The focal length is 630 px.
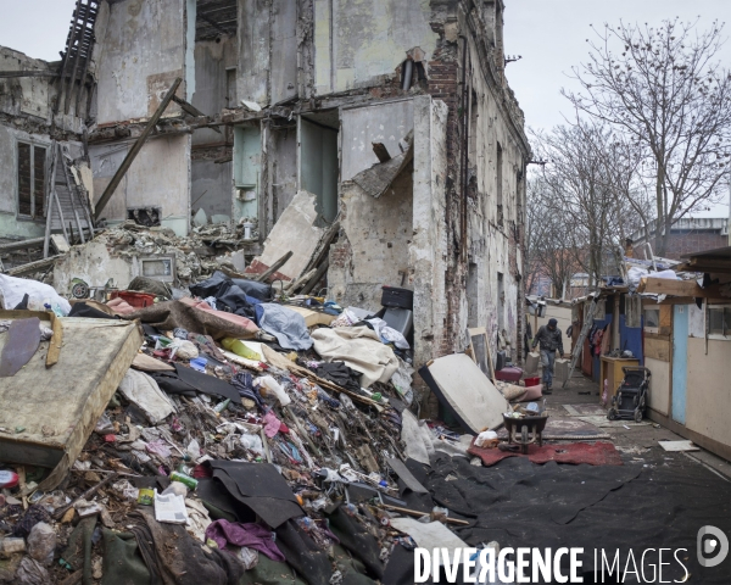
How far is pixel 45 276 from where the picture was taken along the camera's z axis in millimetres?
13695

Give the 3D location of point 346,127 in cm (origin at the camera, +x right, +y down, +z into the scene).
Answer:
(-38, -329, 1257)

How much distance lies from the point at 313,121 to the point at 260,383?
938 centimetres

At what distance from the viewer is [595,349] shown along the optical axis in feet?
51.0

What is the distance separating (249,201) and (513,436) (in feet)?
29.4

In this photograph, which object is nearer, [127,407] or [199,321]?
[127,407]

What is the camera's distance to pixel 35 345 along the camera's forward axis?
448cm

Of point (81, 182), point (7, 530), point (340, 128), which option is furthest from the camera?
point (81, 182)

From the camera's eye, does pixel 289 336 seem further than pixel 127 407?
Yes

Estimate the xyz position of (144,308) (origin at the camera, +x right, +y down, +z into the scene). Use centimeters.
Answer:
(-252, 19, 719)

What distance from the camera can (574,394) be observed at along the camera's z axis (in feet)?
47.2

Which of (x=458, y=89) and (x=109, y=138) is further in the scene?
(x=109, y=138)

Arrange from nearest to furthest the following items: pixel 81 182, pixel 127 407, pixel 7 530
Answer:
pixel 7 530 → pixel 127 407 → pixel 81 182

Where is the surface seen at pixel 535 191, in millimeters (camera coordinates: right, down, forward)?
(8329, -4926, 30875)

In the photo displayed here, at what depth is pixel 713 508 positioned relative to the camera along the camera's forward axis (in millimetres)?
5949

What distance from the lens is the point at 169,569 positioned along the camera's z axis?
3.31 m

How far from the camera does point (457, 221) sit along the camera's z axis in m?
11.1

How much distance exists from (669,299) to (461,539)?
6.53 meters

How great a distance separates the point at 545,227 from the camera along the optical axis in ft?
97.2

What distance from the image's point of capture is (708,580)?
14.9ft

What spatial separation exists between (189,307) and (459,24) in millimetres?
7320

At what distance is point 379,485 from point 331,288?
582cm

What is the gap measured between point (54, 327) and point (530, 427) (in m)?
5.94
